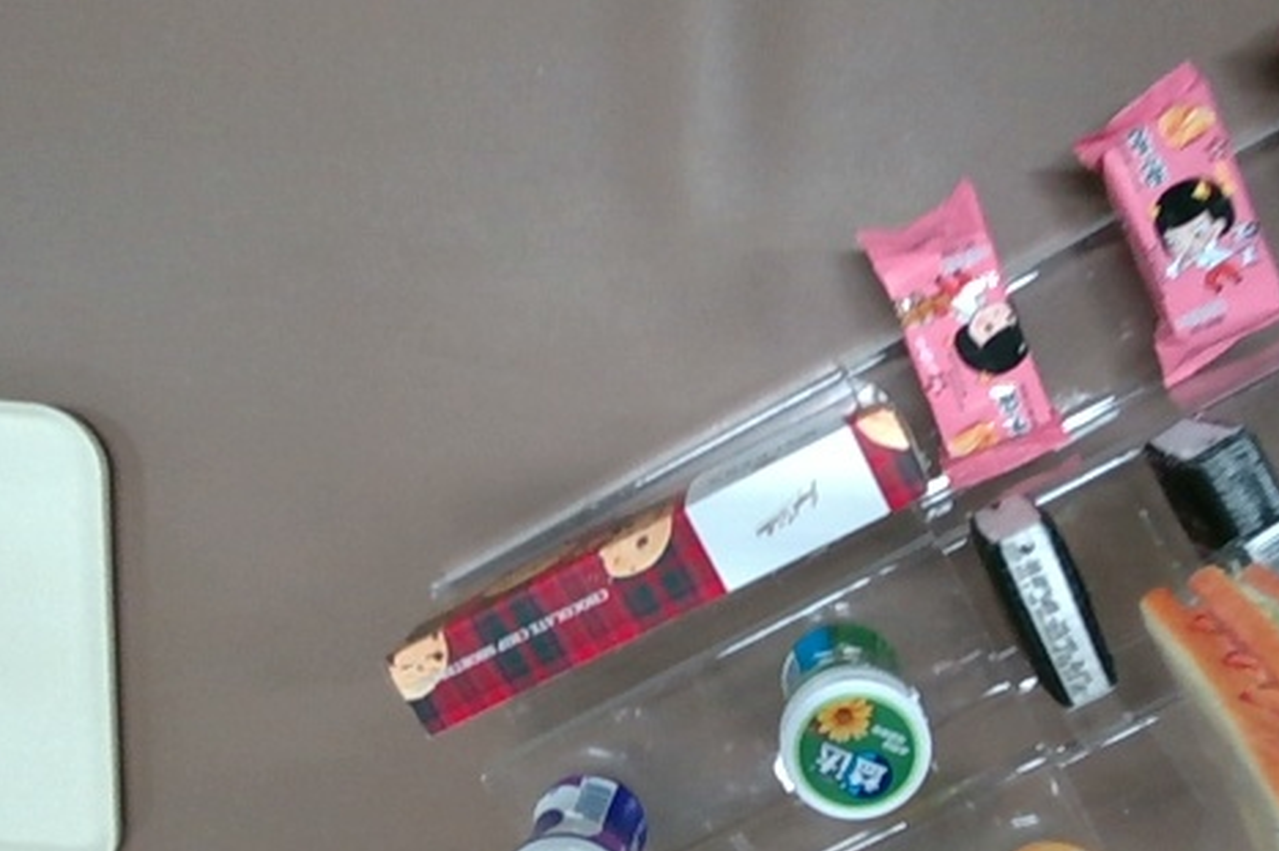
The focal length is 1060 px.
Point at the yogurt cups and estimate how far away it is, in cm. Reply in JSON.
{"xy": [850, 740], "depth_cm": 38.2}
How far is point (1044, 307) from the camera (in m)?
0.52
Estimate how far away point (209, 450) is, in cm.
54.4
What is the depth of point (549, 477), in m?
0.54
